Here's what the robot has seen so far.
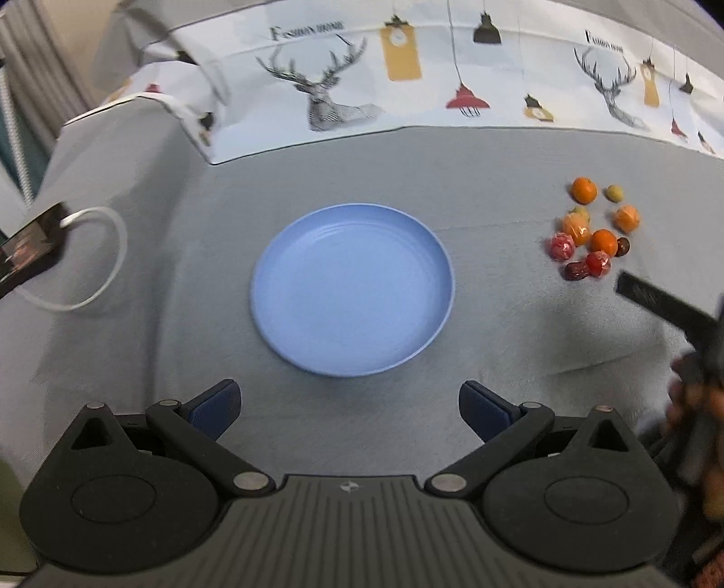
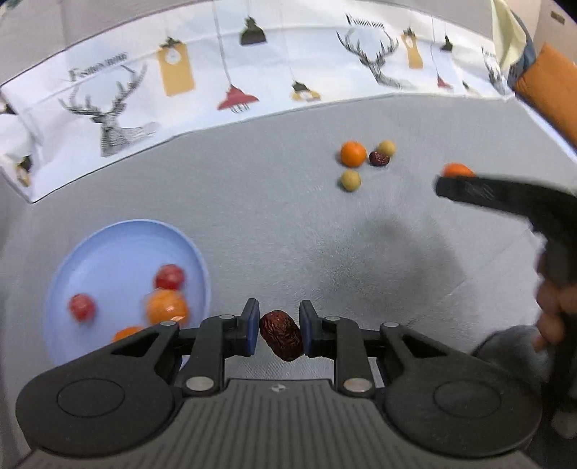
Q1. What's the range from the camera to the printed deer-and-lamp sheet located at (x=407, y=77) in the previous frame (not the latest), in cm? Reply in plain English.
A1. It's roughly 48.0 centimetres from the lens.

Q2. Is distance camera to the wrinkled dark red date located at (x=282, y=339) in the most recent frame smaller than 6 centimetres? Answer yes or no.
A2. No

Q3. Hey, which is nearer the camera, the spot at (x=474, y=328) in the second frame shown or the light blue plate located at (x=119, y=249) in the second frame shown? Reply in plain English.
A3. The spot at (x=474, y=328) in the second frame shown is closer.

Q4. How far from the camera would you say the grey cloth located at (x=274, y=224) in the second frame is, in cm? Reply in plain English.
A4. I'd estimate 29.6 centimetres.

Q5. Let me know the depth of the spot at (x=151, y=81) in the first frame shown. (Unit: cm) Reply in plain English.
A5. Its depth is about 37.6 centimetres.

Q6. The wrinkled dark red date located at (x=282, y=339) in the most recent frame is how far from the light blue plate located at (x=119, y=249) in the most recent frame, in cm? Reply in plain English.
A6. My estimate is 23.5 centimetres.

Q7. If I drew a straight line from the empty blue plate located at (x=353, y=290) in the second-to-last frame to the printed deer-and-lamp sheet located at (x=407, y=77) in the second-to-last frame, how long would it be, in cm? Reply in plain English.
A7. About 41.1 centimetres, straight-line.

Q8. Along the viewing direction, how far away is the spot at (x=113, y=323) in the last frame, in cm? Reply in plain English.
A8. Maybe 22.0 centimetres.

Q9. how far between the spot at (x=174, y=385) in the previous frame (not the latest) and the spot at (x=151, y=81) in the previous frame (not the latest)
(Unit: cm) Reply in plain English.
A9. Best guess: 46.2 centimetres.

